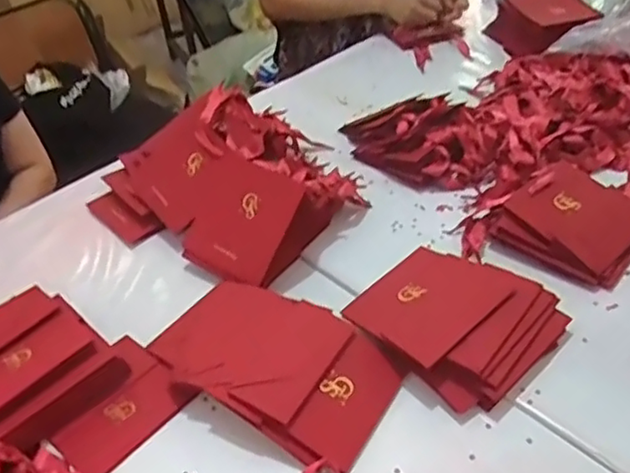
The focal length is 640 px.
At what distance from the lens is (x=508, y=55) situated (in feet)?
4.07

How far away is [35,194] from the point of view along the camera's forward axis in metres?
1.25

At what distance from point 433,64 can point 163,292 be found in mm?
692

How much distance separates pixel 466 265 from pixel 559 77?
0.47 metres

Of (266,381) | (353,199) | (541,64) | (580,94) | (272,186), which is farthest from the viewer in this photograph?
(541,64)

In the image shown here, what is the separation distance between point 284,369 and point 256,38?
144.3 cm

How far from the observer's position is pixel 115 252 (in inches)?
36.32

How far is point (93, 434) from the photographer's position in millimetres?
679

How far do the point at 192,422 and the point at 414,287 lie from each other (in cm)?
28.5

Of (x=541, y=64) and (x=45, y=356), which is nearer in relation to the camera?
(x=45, y=356)

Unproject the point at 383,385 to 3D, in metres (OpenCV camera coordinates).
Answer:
(0.072, 0.156, 0.672)

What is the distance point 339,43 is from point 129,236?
0.79 meters

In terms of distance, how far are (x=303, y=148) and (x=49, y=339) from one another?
48.1cm

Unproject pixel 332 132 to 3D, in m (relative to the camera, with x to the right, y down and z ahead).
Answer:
(0.029, -0.175, 1.082)

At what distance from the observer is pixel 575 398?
2.123 feet

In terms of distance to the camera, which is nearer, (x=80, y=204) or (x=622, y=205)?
(x=622, y=205)

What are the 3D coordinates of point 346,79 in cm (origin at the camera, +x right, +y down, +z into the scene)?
(5.9, -29.5, 120.9)

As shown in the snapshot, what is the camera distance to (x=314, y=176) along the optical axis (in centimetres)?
86.0

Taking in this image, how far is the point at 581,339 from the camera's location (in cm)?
69.6

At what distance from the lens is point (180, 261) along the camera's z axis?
0.88 meters

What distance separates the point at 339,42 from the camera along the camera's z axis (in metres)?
1.49

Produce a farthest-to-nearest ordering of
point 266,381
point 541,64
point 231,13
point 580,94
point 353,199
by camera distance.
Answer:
point 231,13
point 541,64
point 580,94
point 353,199
point 266,381

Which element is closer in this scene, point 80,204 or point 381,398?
point 381,398
